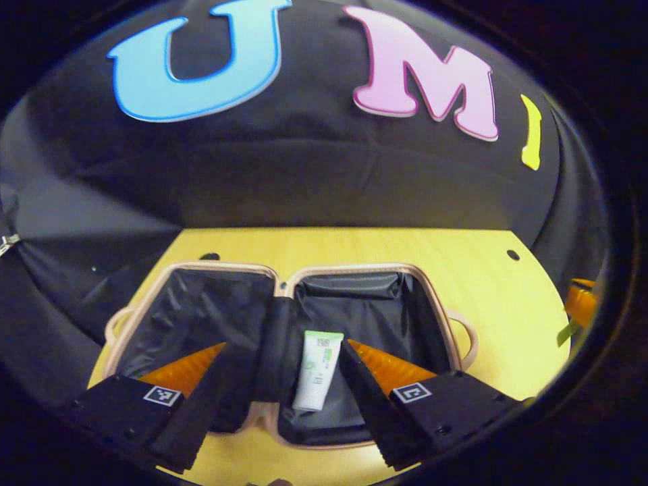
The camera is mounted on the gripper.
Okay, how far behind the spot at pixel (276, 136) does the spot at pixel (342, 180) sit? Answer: 87 millimetres
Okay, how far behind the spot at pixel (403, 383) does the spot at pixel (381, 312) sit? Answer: 258 millimetres
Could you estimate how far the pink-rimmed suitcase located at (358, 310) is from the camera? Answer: 344 millimetres
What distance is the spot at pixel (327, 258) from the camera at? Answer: 460 millimetres
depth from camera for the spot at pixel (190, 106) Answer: 231 millimetres
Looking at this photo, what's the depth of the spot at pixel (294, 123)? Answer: 303 millimetres
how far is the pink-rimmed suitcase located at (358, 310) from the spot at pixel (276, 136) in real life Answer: 353 millimetres
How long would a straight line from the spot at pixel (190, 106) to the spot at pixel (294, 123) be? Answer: 177 millimetres
